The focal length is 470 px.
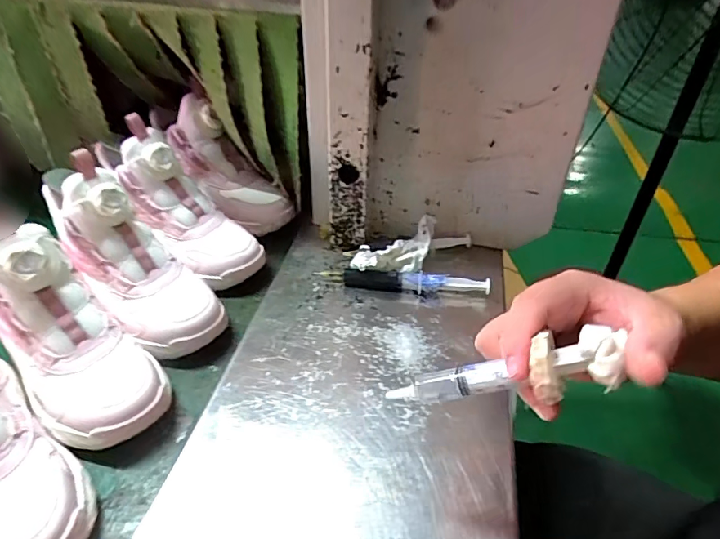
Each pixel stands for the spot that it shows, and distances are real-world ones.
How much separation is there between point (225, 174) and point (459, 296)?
0.326 metres

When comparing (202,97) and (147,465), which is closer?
(147,465)

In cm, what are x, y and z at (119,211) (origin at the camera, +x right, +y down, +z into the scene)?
(-21.8, -5.2, 43.0)

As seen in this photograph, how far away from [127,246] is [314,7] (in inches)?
10.85

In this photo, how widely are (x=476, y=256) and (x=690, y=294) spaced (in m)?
0.245

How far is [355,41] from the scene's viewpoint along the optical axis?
0.405 metres

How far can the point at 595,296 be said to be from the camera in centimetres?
26.1

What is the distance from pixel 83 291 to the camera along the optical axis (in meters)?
0.400

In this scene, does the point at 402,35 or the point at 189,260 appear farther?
the point at 189,260

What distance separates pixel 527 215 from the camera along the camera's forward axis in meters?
0.513

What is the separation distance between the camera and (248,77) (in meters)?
0.503

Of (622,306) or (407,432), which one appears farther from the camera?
(407,432)

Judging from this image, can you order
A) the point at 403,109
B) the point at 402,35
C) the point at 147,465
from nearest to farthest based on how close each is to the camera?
the point at 147,465
the point at 402,35
the point at 403,109

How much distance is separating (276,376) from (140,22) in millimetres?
388

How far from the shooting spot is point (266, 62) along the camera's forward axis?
0.492 meters

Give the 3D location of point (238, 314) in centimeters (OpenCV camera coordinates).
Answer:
(-12.9, 4.8, 50.1)

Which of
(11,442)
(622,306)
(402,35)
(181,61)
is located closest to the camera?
(622,306)

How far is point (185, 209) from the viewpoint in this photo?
51.4 cm

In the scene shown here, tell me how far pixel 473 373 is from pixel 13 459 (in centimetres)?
30.4

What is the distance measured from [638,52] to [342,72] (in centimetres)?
91.7

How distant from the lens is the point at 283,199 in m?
0.591

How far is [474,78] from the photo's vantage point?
430mm

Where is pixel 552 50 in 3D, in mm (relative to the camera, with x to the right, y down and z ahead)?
(151, -172, 372)
